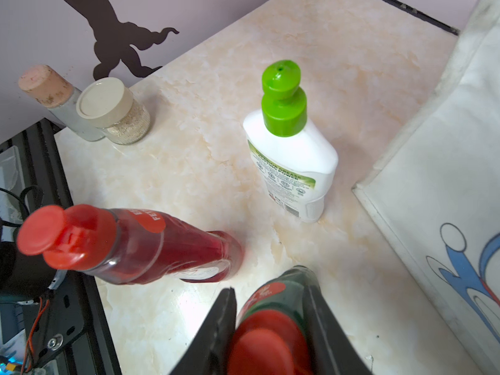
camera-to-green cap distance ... 12.5 centimetres
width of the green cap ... 2.8 centimetres
